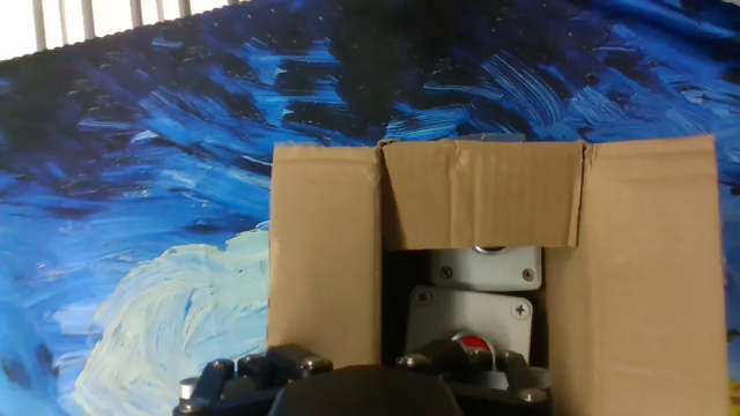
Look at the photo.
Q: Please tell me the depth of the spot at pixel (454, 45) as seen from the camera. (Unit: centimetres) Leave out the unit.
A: 41.8
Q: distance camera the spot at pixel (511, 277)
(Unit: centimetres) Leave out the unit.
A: 32.4
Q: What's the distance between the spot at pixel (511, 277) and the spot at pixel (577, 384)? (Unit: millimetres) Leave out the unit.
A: 72
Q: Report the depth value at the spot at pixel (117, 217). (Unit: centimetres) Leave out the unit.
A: 41.1
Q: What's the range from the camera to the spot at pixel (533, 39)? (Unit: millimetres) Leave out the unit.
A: 416
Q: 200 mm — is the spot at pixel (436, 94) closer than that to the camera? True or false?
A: false
